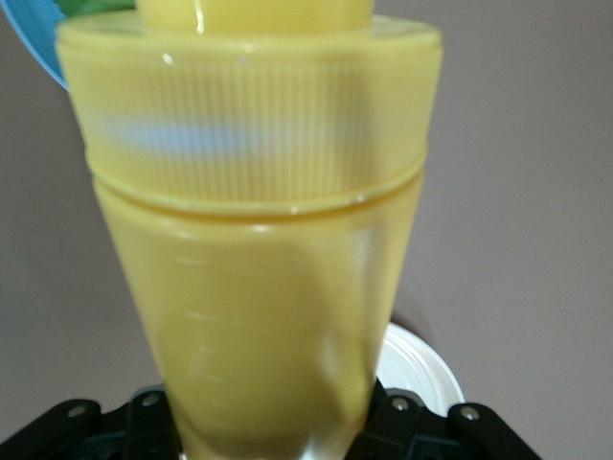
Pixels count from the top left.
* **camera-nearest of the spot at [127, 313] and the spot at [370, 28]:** the spot at [370, 28]
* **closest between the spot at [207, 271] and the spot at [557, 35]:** the spot at [207, 271]
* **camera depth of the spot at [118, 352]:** 26.0 cm
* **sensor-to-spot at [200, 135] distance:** 7.2 cm
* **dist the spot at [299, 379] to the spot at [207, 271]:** 3.4 cm
